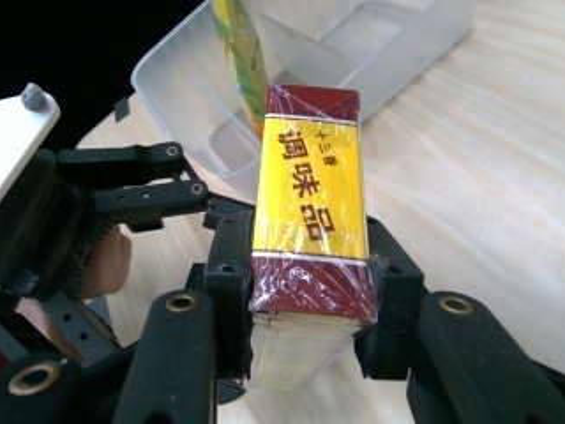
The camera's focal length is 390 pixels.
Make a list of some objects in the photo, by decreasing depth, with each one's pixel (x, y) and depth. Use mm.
1. clear plastic container: [375, 48], 325 mm
2. yellow green packet: [237, 32], 206 mm

